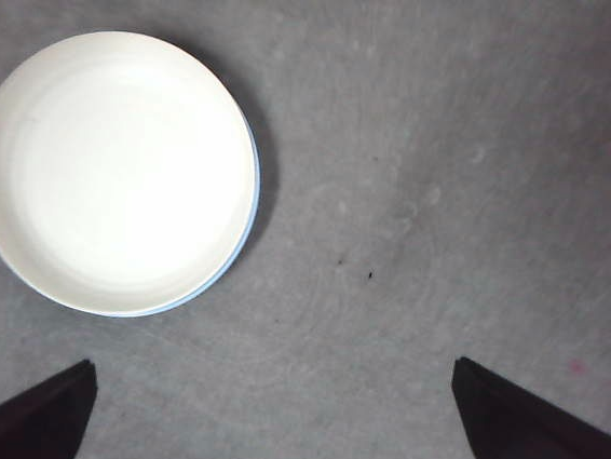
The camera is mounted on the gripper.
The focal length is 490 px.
> Is the white plate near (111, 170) beyond where the jaws end up after a 20 centimetres advance along their pointing direction?
Options: No | Yes
Yes
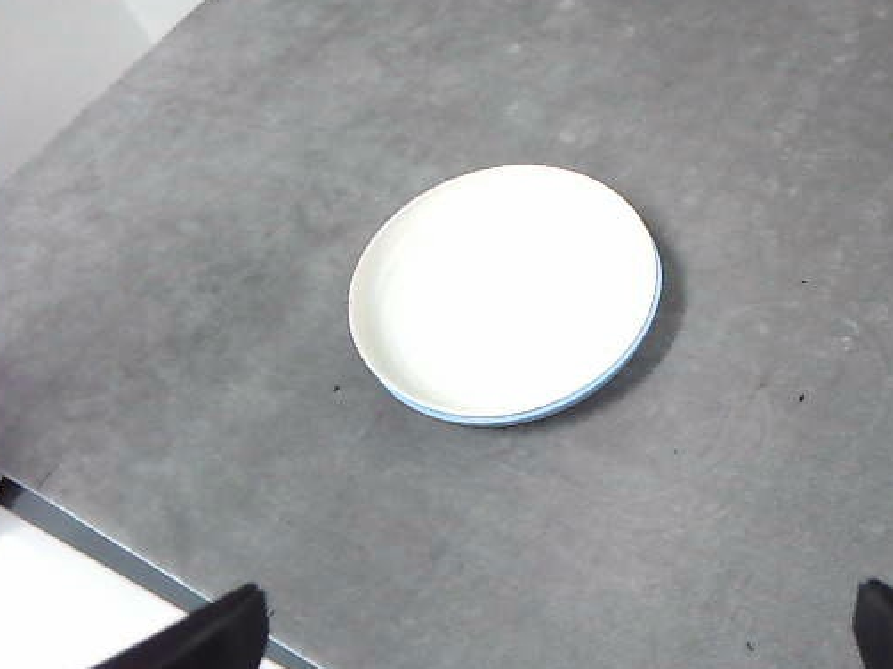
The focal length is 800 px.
> Is the white plate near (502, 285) beyond where the jaws end up after a 100 centimetres advance along their pointing direction?
Options: No | Yes
No
